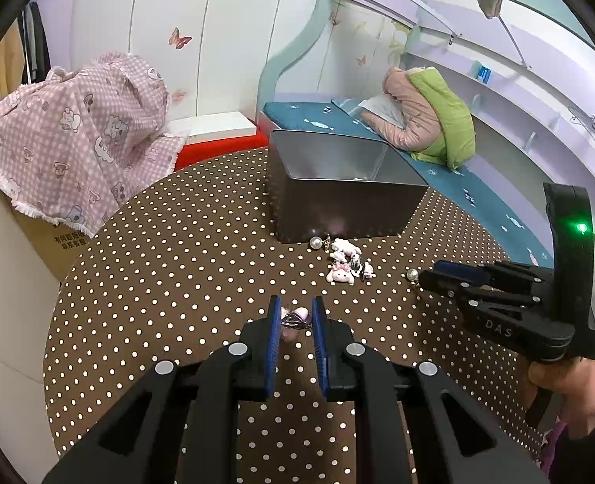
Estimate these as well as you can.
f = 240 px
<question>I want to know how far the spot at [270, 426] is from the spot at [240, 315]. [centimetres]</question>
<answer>Approximately 8.0 cm.</answer>
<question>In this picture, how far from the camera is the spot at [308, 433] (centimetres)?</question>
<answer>Approximately 11.2 cm.</answer>
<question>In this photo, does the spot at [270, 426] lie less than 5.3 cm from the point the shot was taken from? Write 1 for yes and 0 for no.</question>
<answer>0</answer>
